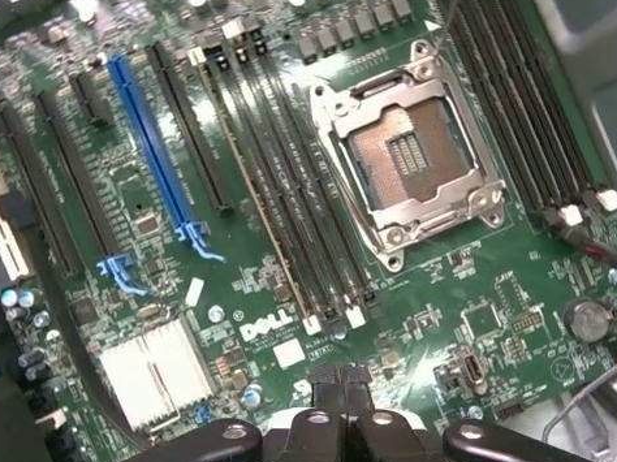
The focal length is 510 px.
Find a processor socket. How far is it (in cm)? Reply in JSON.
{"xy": [402, 142], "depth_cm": 25.8}
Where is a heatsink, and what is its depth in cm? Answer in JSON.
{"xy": [156, 372], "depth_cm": 24.8}
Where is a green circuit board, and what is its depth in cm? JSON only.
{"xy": [484, 292], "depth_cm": 26.0}
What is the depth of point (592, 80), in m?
0.25
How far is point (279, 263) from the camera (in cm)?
25.9
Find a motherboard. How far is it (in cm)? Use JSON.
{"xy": [281, 154], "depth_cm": 25.5}
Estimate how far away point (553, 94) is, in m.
0.26
